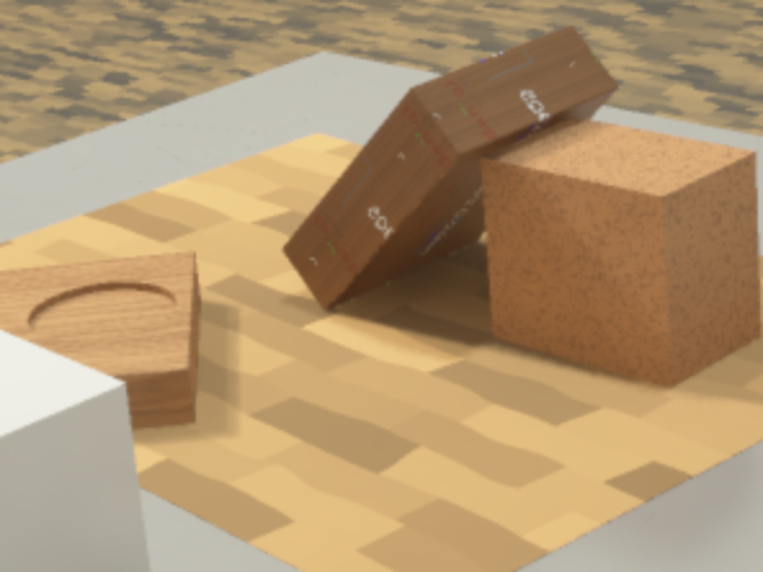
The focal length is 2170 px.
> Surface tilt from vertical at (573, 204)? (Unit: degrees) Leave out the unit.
0
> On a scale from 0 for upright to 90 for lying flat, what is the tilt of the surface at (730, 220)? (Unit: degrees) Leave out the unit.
0
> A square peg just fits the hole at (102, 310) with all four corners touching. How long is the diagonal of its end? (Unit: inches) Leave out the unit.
2
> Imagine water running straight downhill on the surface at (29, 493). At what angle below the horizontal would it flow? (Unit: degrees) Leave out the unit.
90
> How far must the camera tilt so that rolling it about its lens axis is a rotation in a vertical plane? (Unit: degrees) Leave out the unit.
22
